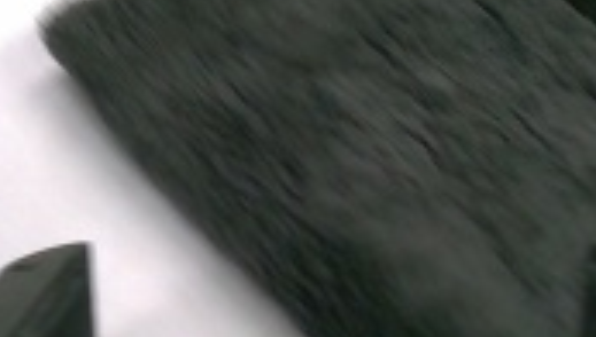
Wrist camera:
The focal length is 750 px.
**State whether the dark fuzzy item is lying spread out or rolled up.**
It looks spread out rather than rolled up.

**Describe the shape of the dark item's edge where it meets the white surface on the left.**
It is a mostly straight edge running diagonally, with a rounded corner at the top left.

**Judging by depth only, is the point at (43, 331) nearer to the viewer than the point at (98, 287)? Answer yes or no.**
Yes.

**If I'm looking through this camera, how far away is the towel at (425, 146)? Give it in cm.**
18.0 cm.

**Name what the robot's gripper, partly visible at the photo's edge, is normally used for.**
Grasping and holding objects

